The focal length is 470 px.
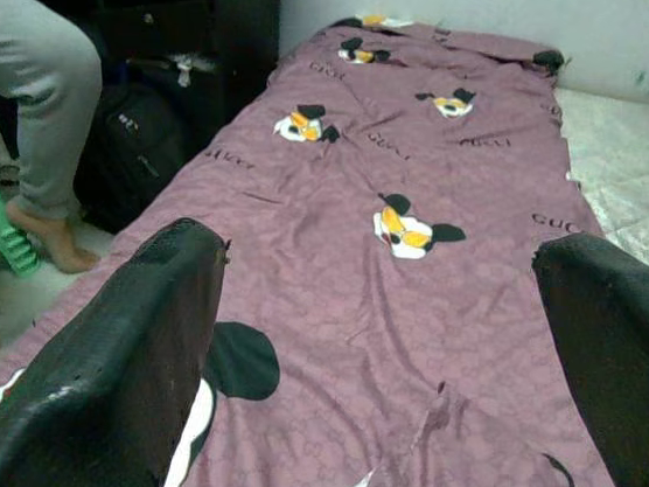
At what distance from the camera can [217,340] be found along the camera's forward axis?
0.48 meters

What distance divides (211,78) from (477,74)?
625 millimetres

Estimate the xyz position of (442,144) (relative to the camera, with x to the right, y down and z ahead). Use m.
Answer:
(0.213, -0.179, 0.848)

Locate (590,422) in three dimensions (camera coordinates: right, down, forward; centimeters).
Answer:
(4.6, 3.1, 8.3)

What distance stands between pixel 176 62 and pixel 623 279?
1.18 metres

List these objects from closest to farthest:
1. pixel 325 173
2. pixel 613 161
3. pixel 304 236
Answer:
pixel 304 236
pixel 325 173
pixel 613 161

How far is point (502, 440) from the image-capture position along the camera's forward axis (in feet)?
1.23

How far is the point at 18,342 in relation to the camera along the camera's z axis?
48.6 centimetres

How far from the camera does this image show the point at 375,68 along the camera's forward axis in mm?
1083

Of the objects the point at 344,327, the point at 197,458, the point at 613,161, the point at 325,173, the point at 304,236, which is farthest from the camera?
the point at 613,161

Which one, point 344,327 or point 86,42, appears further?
point 86,42

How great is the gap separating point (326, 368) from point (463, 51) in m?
0.97

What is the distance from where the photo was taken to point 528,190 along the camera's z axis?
2.428 ft

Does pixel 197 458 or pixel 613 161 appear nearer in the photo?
pixel 197 458

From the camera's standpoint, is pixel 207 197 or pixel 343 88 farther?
pixel 343 88

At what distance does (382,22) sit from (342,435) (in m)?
1.10

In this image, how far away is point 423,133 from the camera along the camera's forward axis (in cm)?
87.4

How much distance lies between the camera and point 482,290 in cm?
56.6

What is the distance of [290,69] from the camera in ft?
3.47

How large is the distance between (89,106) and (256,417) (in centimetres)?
71.4

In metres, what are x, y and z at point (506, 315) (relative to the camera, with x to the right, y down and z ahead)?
(0.205, 0.082, 0.534)

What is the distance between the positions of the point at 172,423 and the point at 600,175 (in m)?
0.96

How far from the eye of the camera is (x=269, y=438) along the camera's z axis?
1.328ft
